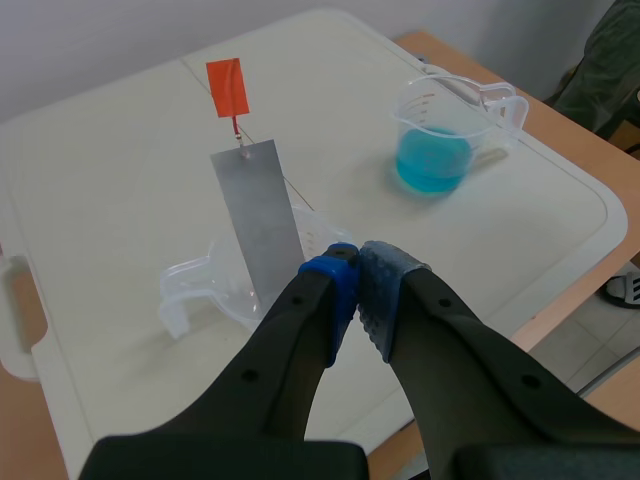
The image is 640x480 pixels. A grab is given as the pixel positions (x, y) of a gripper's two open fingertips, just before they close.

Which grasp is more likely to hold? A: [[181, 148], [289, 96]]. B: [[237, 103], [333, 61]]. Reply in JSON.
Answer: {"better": "A", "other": "finger_hits_object"}

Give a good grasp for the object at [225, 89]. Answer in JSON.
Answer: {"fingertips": [[198, 124], [271, 111]]}

